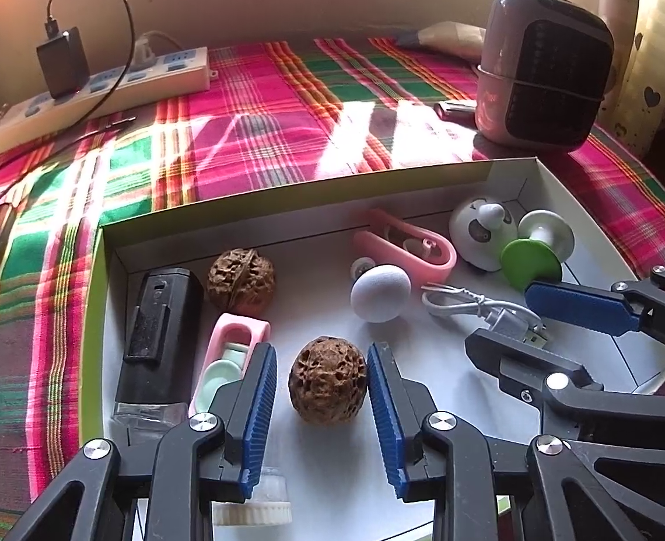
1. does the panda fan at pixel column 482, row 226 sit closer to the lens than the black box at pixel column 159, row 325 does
Nope.
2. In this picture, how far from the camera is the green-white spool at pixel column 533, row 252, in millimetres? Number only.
150
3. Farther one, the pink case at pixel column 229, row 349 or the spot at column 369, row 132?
spot at column 369, row 132
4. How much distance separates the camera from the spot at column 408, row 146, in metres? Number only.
0.243
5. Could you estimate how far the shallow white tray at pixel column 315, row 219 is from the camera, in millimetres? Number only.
171
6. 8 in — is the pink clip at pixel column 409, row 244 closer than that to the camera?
Yep.
